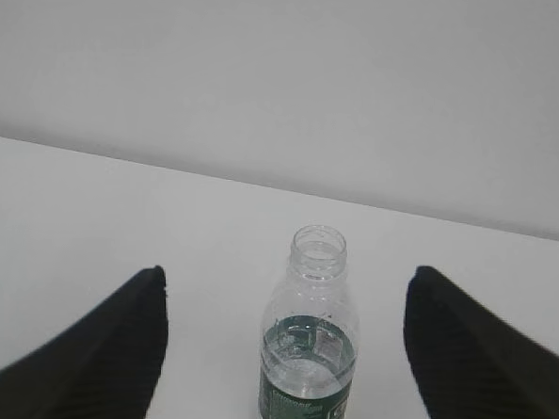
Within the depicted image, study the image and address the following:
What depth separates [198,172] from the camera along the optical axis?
611mm

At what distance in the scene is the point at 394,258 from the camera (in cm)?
47.7

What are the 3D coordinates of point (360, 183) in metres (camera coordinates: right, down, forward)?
(0.098, -0.032, 0.553)

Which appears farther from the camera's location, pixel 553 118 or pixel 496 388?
pixel 553 118

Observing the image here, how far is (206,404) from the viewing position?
354mm

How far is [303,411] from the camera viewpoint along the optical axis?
0.922 ft

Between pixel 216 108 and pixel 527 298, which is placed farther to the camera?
pixel 216 108

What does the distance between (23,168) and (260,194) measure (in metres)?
0.296

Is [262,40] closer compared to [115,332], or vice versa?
[115,332]

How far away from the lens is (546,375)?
73 millimetres

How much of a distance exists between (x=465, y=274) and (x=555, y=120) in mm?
174

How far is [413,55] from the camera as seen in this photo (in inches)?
17.38

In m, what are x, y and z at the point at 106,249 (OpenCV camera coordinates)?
(-0.175, 0.041, 0.476)

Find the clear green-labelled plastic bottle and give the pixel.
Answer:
[305, 354]

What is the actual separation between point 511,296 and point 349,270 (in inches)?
6.03

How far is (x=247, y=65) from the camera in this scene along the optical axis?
49.5 centimetres

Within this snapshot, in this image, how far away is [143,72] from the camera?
537 mm

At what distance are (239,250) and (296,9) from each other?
0.247m
